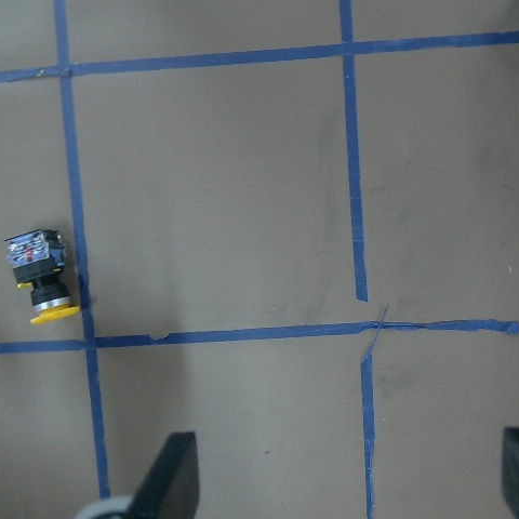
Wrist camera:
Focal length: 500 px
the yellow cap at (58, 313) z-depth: 41.3 cm
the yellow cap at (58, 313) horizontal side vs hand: Left
